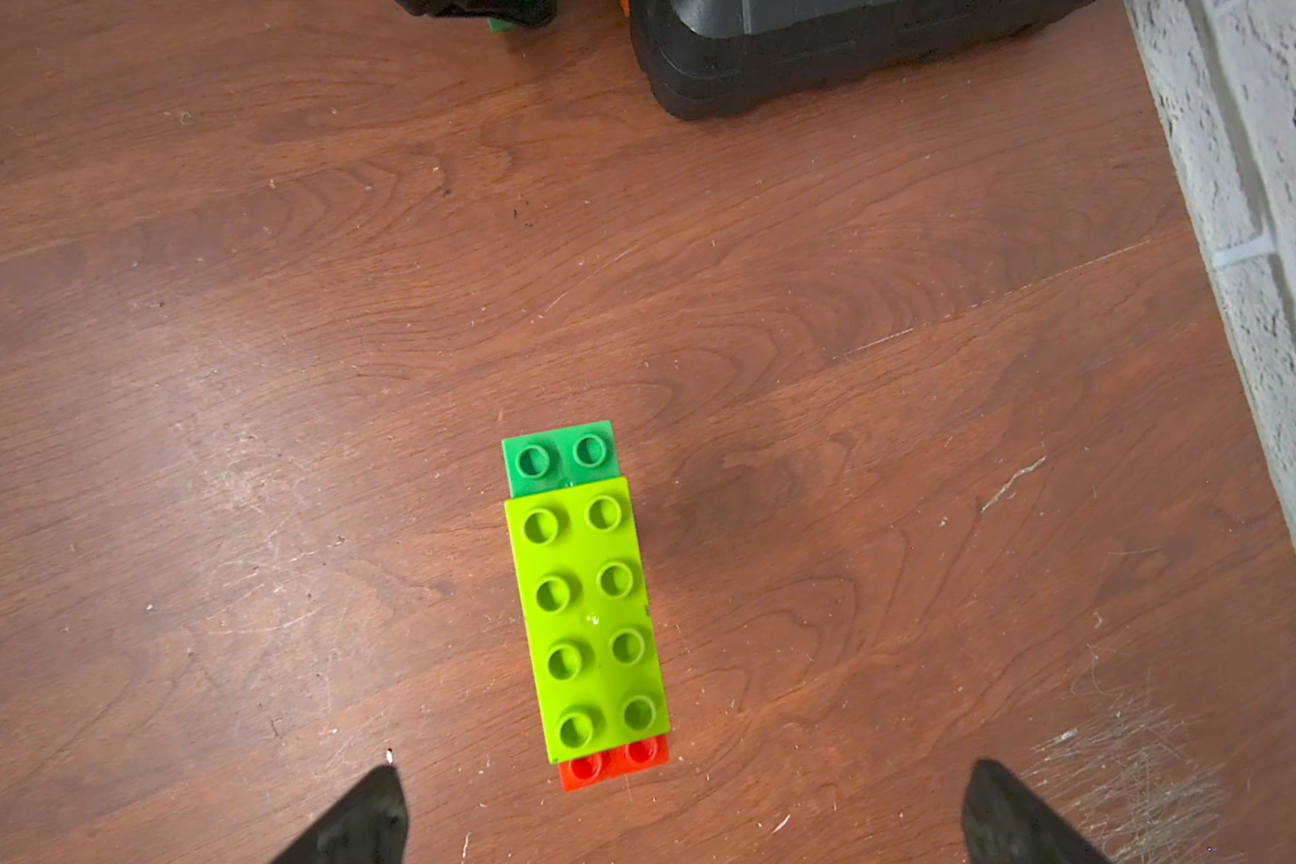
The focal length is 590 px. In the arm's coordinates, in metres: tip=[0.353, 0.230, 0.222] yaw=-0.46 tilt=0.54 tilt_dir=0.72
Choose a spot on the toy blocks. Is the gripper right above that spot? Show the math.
Toy blocks: pixel (595, 619)
Spot straight below the gripper: (641, 678)
Error right in the picture ≈ -0.012 m
Error up in the picture ≈ 0.014 m
Picture right, in the arm's axes = (cos(yaw), sin(yaw)) = (cos(-0.46), sin(-0.46)) = (0.896, -0.444)
Picture up, in the arm's axes = (-sin(yaw), cos(yaw)) = (0.444, 0.896)
Move = error right × picture right + error up × picture up = -0.012 × (0.896, -0.444) + 0.014 × (0.444, 0.896) = (-0.005, 0.018) m
Target = tip + move = (0.353, 0.230) + (-0.005, 0.018) = (0.348, 0.248) m
Distance to move = √((-0.005)² + 0.018²) = 0.019 m
Lined up (within 0.02 m)? 0.019 < 0.02, so yes
